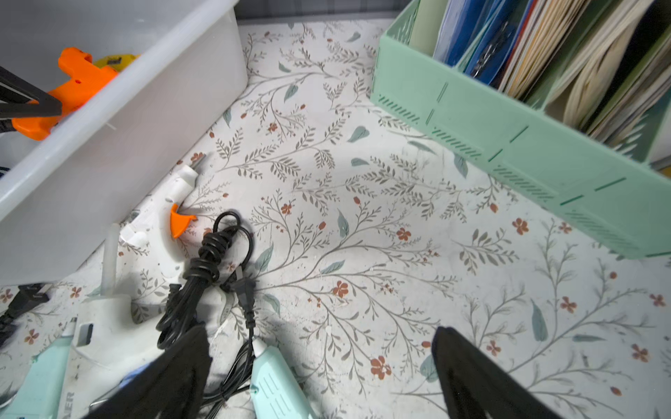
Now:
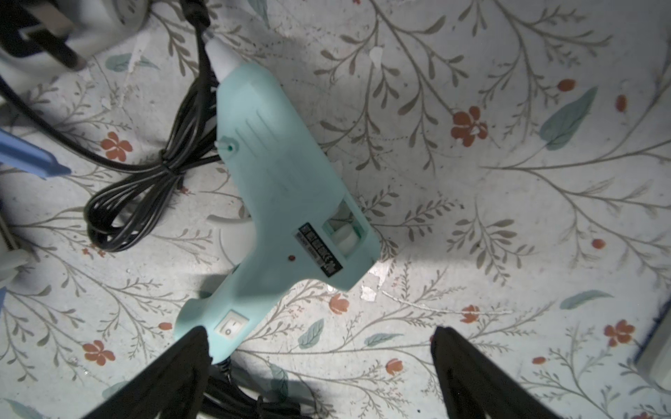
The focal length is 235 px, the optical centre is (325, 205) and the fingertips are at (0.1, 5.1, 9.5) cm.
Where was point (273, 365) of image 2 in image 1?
out of view
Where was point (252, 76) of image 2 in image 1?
[269, 356]
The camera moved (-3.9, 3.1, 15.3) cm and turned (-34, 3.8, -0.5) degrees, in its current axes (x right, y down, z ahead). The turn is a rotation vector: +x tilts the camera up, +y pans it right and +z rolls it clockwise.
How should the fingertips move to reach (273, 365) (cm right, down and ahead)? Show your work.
Same point in image 1: out of view, so can't triangulate
Depth by eye ≈ 15.1 cm
Right of the camera ≈ -3.3 cm
Down from the camera ≈ 9.6 cm
From the fingertips = (right, down, depth) − fingertips = (-3.3, 9.6, 15.1) − (0.1, 5.1, 9.5) = (-3.4, 4.5, 5.6) cm
Between the fingers? no
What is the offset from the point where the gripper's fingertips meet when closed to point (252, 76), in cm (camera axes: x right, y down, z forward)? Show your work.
Same point in image 1: (269, 356)
Lens distortion: small, but non-square pixels can throw off triangulation
Depth by eye ≈ 8.6 cm
Right of the camera ≈ -2.7 cm
Down from the camera ≈ -4.4 cm
From the fingertips = (right, down, depth) − fingertips = (-2.7, -4.4, 8.6) − (0.1, 5.1, 9.5) = (-2.8, -9.5, -0.9) cm
Between the fingers? no
